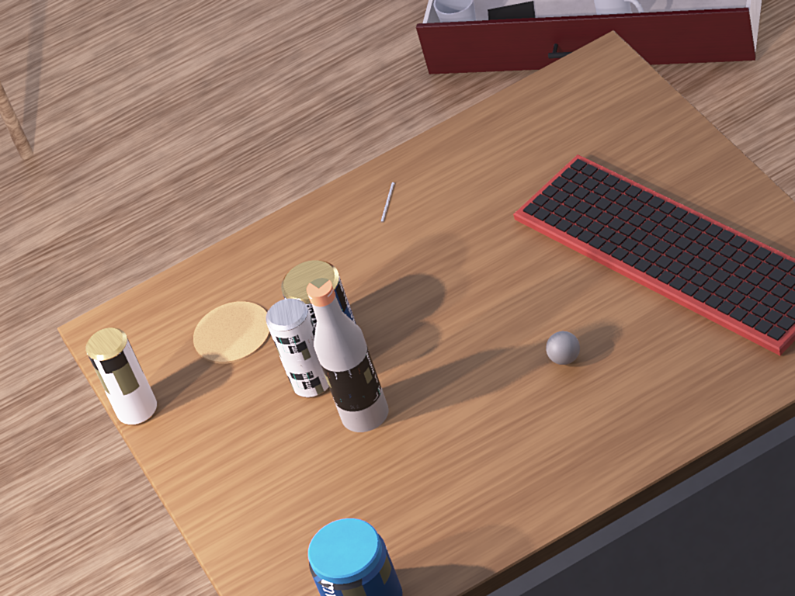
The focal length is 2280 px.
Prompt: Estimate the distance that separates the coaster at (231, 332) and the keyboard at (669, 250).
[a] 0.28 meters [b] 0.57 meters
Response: [b] 0.57 meters

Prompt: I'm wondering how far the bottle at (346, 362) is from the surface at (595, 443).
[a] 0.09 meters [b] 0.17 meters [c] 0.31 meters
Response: [c] 0.31 meters

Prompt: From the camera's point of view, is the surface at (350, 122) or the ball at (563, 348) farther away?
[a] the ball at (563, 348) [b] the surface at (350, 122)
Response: [b] the surface at (350, 122)

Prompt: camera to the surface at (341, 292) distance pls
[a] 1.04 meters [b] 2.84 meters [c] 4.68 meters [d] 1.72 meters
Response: [b] 2.84 meters

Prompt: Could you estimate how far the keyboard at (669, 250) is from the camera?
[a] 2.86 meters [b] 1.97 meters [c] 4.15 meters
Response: [a] 2.86 meters

